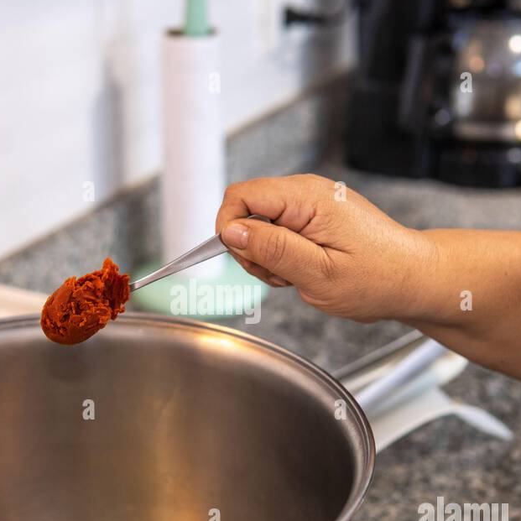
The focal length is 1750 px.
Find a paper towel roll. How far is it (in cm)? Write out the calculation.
Position in the image: (192, 145)
Edge pixels: (187, 36), (192, 273)
Span in pixels = sqrt((192 - 187)^2 + (273 - 36)^2) = 237 px
Actual span ≈ 24.5 cm
Depth = focal length * actual span / span in pixels = 1750 * 24.5 / 237 = 180.9 cm
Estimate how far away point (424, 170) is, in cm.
216.1
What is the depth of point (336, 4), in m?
2.292
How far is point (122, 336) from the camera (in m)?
1.364
